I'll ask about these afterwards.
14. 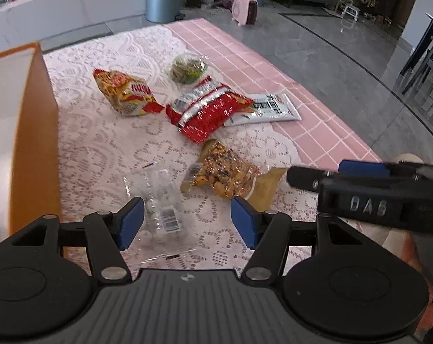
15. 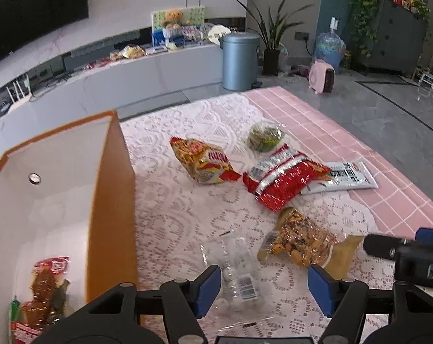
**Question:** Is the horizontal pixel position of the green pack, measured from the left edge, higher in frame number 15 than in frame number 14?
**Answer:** yes

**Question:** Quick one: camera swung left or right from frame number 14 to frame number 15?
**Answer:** left

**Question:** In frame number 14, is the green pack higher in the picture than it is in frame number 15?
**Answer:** yes

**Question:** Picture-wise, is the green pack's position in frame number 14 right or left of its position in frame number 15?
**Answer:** left

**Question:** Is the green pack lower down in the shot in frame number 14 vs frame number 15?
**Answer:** no

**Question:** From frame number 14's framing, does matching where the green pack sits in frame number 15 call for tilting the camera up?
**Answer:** yes

